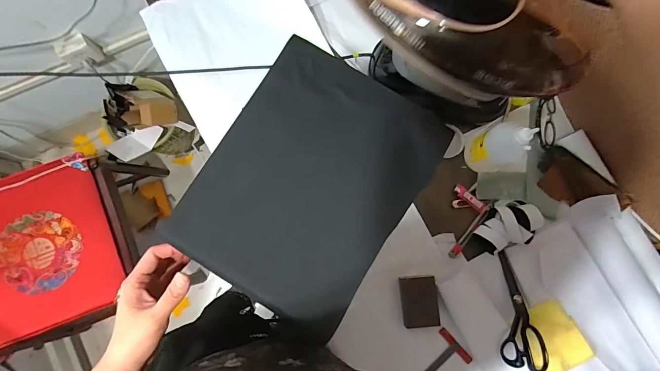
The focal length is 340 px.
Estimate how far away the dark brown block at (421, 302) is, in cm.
69.5
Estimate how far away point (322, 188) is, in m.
0.359
